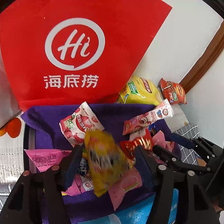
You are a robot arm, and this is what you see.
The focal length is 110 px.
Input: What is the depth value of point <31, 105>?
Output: It's 16.6cm away.
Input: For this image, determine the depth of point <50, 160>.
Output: Estimated at 10.2cm.
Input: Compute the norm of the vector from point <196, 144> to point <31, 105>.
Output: 32.6cm
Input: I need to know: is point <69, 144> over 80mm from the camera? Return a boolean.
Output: true
